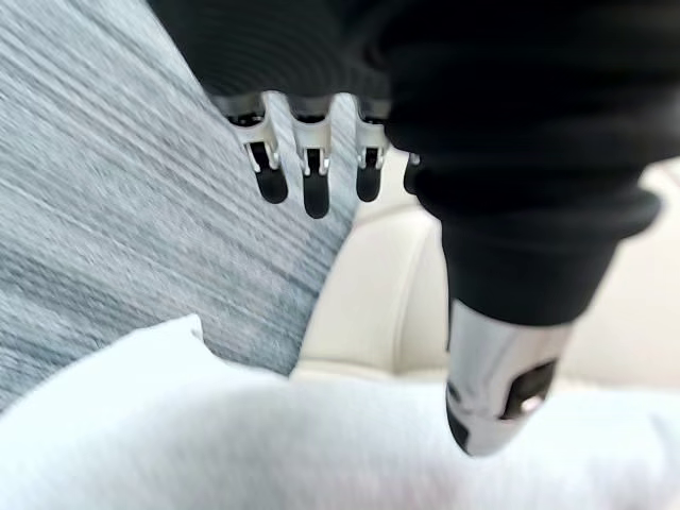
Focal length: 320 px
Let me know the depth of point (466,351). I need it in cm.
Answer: 7.1
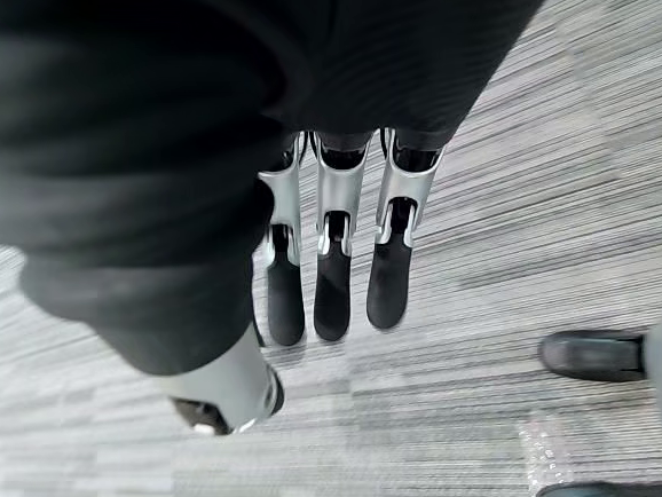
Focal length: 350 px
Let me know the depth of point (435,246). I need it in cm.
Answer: 64.0
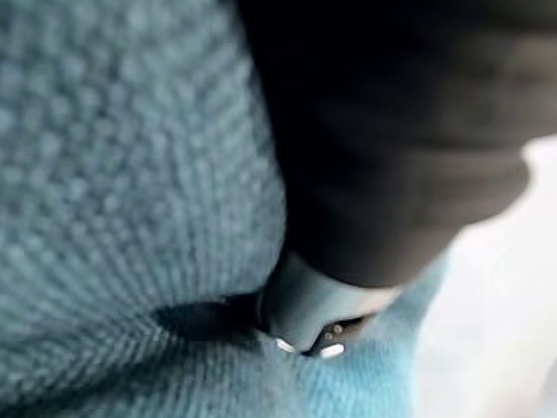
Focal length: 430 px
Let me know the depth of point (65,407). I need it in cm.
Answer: 6.0
